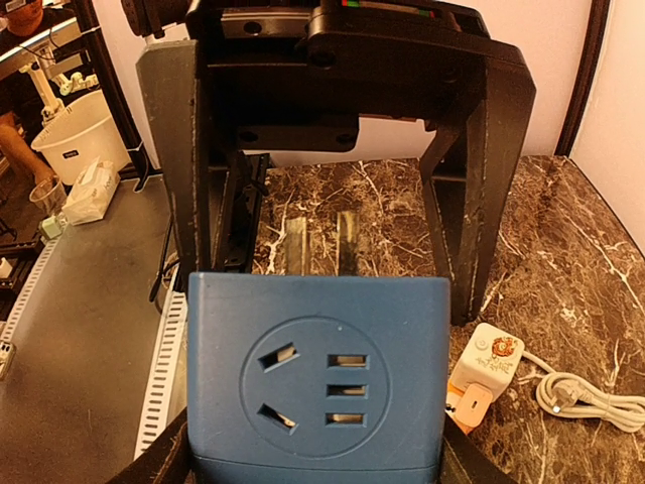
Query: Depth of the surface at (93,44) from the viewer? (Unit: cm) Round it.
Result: 50 centimetres.
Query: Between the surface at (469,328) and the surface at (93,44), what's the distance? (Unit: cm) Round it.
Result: 80 centimetres or so.
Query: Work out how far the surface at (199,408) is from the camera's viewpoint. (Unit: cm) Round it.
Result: Around 7 centimetres.
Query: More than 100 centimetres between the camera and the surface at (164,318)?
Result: Nope.
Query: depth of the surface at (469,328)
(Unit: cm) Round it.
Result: Roughly 41 centimetres from the viewpoint.
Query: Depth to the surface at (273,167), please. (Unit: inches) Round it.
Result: The depth is 29 inches.
